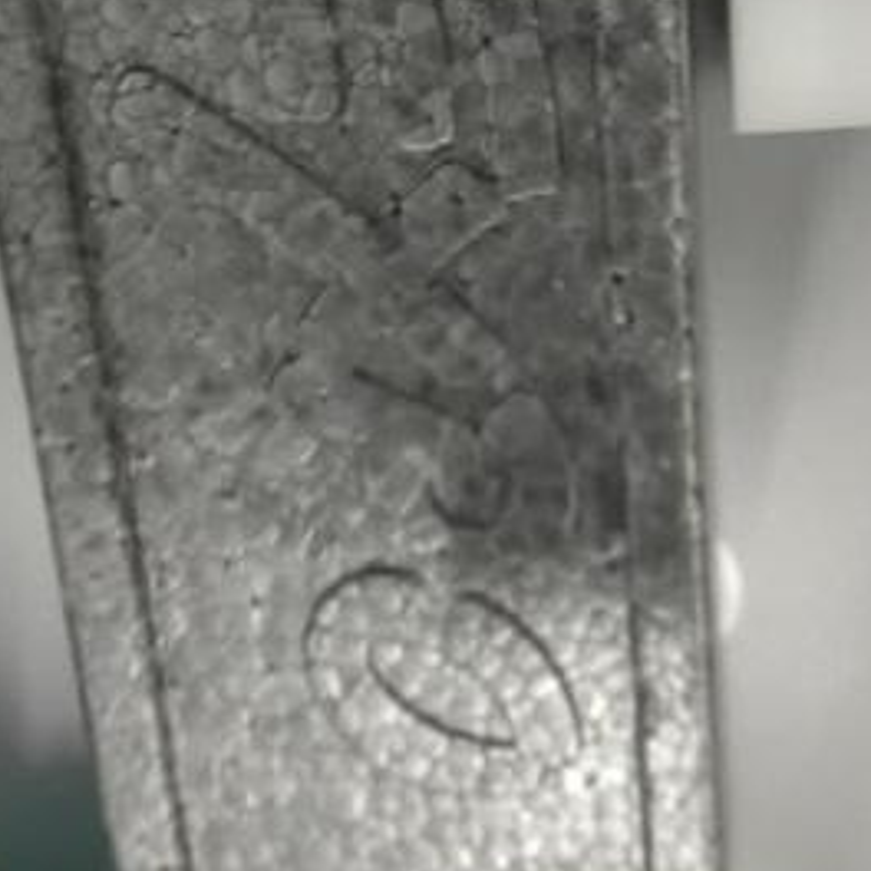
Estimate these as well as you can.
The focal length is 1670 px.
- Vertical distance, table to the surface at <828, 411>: 0 mm
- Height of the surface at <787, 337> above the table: 0 mm
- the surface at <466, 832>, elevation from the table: 24 mm
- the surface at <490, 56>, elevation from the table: 26 mm
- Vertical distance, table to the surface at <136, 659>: 28 mm
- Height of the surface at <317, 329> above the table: 26 mm
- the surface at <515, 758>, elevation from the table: 24 mm
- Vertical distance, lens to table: 148 mm
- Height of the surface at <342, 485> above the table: 25 mm
